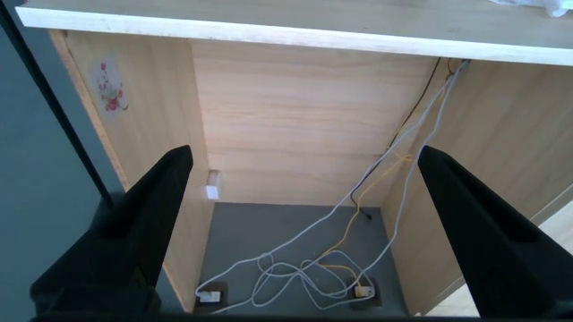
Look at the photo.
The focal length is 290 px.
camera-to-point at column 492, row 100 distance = 0.751 meters
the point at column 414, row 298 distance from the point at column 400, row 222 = 0.280 meters
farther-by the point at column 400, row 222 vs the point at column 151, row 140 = 0.599 meters
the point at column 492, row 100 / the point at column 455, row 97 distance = 0.143 meters
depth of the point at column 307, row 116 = 1.017 meters
